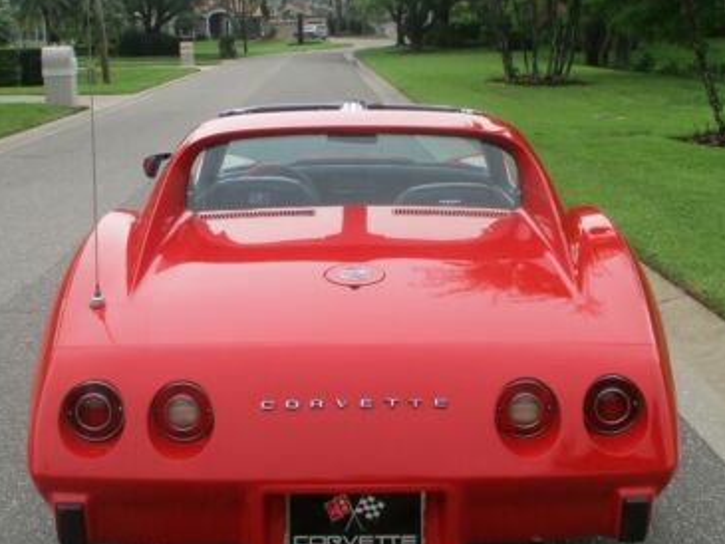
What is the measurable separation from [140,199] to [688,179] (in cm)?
552

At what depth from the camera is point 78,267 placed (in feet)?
10.9

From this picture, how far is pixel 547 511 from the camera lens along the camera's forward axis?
2.66 metres

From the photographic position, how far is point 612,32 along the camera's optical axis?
155 ft

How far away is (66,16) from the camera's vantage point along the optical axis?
156ft

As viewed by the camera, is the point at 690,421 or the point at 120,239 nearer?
the point at 120,239

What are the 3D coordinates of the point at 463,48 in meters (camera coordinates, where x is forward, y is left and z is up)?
(74.10, -6.91, 15.22)

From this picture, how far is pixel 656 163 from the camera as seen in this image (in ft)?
41.0

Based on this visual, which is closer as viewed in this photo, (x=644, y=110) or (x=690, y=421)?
(x=690, y=421)

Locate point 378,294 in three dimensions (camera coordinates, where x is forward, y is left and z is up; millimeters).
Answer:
(2929, -43, -62)

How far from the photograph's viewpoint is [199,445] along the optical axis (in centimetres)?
262

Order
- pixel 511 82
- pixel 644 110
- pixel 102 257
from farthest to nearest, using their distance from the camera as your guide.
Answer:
pixel 511 82
pixel 644 110
pixel 102 257

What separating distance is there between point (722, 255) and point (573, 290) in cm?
465

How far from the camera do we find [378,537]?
2636mm

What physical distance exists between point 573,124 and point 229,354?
53.8 ft

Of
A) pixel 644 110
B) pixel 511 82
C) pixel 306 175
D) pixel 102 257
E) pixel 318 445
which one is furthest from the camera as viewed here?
pixel 511 82

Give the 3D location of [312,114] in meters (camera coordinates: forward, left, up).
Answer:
(4.23, 0.19, 0.61)

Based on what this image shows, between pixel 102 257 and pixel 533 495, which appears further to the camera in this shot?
pixel 102 257

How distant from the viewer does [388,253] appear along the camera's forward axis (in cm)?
325

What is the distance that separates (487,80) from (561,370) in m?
30.7

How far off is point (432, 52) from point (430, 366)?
217 feet

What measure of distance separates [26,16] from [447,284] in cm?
4807

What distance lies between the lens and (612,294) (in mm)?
3013
